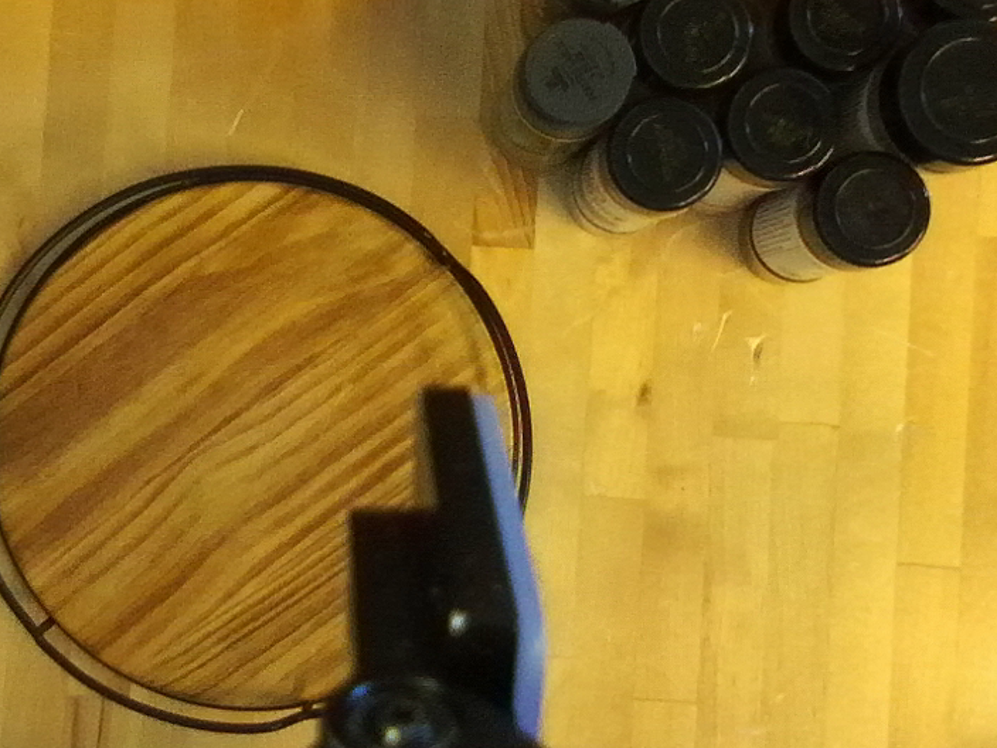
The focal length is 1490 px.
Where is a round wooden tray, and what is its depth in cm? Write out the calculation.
Position in the image: (224, 330)
Edge pixels: (34, 635), (414, 222)
Apparent span = sqrt((414 - 34)**2 + (635 - 222)**2) = 561 px
Real span ~ 24.4 cm
Distance from the camera = focal length * real span / apparent span = 1490 * 24.4 / 561 = 64.8 cm
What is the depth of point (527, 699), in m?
0.12
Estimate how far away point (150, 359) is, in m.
0.65
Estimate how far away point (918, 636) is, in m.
0.67
